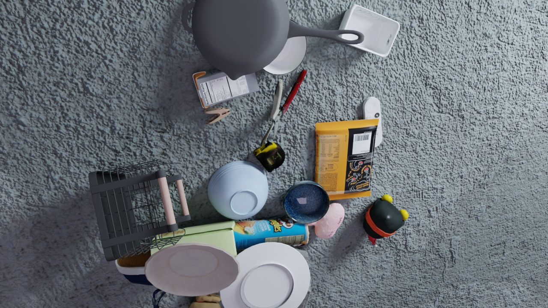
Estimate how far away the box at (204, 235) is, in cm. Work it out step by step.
Edge pixels: (178, 241), (237, 253)
Real size across the view: about 13.5 cm
Size in pixels = sqrt((237 - 178)^2 + (253 - 241)^2) = 60 px
Focal length: about 390 px
Depth = focal length * real size / size in pixels = 390 * 13.5 / 60 = 87.8 cm
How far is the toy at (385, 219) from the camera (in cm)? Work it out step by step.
Edge pixels: (372, 243), (405, 210)
Real size across the view: about 13.1 cm
Size in pixels = sqrt((405 - 372)^2 + (243 - 210)^2) = 47 px
Depth = focal length * real size / size in pixels = 390 * 13.1 / 47 = 108.7 cm
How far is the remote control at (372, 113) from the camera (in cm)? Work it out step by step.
Edge pixels: (370, 96), (375, 147)
Real size across the view: about 12.8 cm
Size in pixels = sqrt((375 - 370)^2 + (147 - 96)^2) = 51 px
Depth = focal length * real size / size in pixels = 390 * 12.8 / 51 = 97.9 cm
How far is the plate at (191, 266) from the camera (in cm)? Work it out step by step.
Edge pixels: (144, 269), (239, 269)
Real size across the view: about 19.2 cm
Size in pixels = 239 - 144 = 95 px
Depth = focal length * real size / size in pixels = 390 * 19.2 / 95 = 78.8 cm
